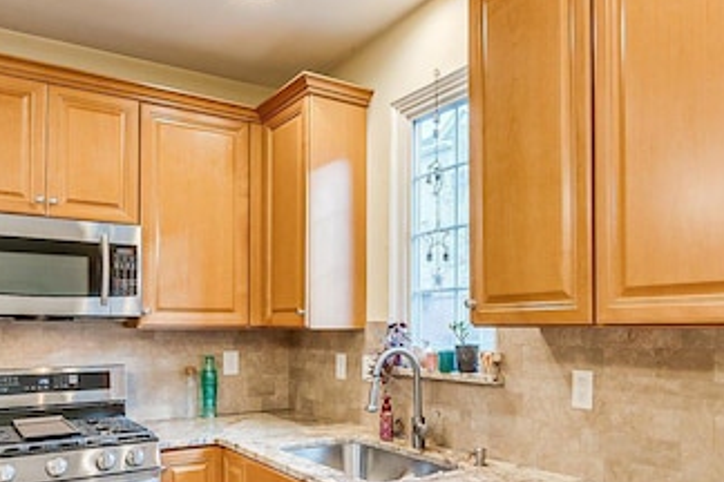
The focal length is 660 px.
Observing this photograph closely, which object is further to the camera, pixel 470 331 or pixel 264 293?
pixel 264 293

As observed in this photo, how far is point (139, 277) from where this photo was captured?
2.96m

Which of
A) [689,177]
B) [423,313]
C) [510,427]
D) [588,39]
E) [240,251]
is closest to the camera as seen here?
[689,177]

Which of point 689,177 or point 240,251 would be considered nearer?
point 689,177

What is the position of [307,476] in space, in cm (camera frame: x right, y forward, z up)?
(-17, 206, -76)

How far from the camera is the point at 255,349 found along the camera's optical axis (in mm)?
3564

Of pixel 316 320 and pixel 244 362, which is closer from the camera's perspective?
pixel 316 320

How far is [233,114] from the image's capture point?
3.32 m

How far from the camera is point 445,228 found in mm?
2674

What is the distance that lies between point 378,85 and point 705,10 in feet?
5.95

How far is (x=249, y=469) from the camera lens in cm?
254

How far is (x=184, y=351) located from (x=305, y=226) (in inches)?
39.0

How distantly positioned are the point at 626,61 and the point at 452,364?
4.09 ft

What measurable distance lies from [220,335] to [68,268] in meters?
0.90

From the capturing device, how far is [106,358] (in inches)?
125

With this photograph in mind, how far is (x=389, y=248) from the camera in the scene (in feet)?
9.52

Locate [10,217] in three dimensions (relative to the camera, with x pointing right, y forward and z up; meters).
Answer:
(-1.38, 2.73, 0.07)

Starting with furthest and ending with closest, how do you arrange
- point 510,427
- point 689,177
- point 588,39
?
point 510,427 → point 588,39 → point 689,177

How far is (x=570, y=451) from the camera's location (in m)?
1.91

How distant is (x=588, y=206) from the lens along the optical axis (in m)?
1.60

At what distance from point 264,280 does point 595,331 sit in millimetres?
1799

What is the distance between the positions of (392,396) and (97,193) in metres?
1.53

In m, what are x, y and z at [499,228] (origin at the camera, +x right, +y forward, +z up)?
(0.39, 1.85, 0.03)
